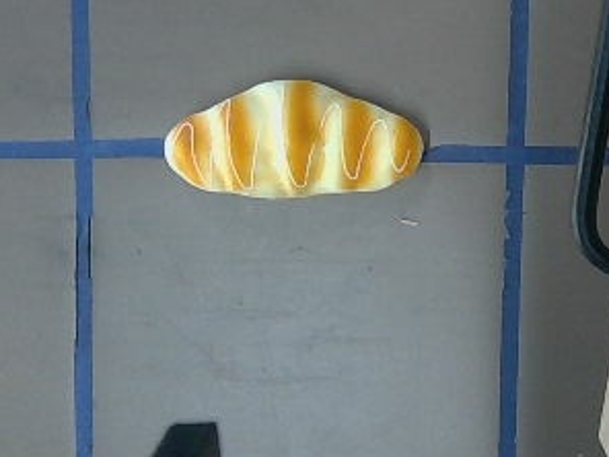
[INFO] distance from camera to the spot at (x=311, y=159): 480 millimetres
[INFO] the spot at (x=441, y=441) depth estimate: 514 millimetres
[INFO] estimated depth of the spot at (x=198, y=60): 516 millimetres
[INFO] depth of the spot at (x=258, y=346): 526 millimetres
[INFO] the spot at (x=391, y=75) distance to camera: 499 millimetres
